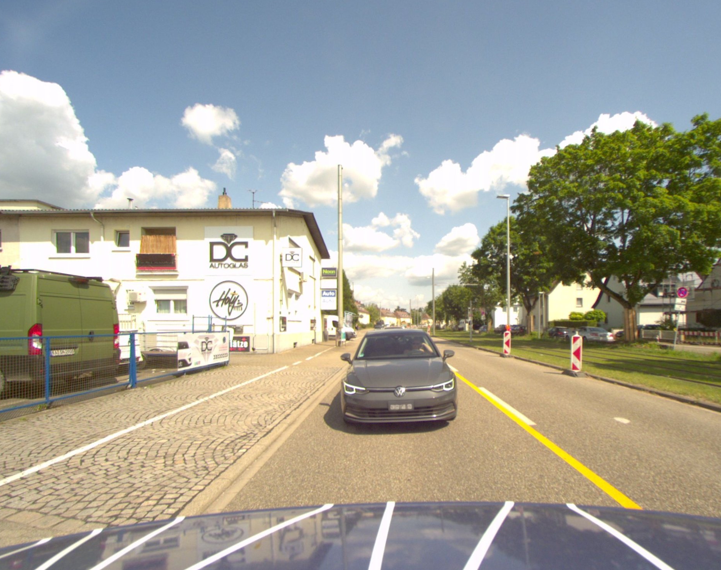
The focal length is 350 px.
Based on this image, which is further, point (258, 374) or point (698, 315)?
point (698, 315)

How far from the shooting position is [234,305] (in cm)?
1853

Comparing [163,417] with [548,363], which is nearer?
[163,417]

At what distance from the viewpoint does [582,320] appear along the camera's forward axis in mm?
40544

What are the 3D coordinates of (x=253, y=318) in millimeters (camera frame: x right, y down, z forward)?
(-5361, 1781, 18381)

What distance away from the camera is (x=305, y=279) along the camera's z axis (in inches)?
873

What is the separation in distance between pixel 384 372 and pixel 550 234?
22.4m

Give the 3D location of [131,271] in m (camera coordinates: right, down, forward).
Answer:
(-11.52, -0.56, 19.24)

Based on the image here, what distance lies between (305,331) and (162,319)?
8.12m

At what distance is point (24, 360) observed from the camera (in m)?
7.06

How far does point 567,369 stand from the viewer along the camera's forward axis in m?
11.2

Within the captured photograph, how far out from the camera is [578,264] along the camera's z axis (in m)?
23.2

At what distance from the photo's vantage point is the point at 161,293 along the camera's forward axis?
19210 millimetres

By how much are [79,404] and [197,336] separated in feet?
12.1

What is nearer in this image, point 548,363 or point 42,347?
point 42,347

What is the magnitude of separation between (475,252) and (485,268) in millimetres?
3675

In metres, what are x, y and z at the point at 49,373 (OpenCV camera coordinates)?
(-5.34, 1.57, 6.45)

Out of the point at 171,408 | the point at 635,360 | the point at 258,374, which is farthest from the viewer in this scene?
the point at 635,360

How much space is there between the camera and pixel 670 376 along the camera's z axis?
9833mm

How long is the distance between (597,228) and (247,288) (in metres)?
23.4

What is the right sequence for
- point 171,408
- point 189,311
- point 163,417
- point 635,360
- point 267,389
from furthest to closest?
point 189,311
point 635,360
point 267,389
point 171,408
point 163,417

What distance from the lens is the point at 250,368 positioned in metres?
13.1

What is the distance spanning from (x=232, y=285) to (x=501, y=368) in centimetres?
1358
